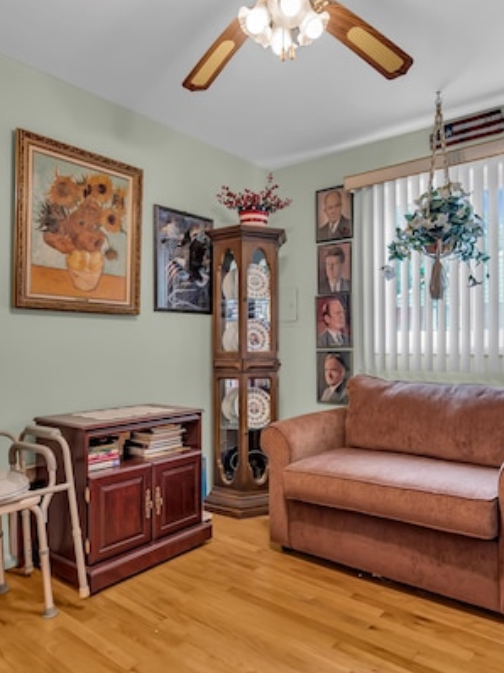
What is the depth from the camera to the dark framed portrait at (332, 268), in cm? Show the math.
Opposite edges: (334, 242), (335, 293)
Physical size across the view ≈ 37.9 cm
Size in the image = √((335 - 334)² + (293 - 242)²) = 51 px
Focal length ≈ 480 px
Distance from the camera = focal length × physical size / size in the image = 480 × 37.9 / 51 = 356.7 cm
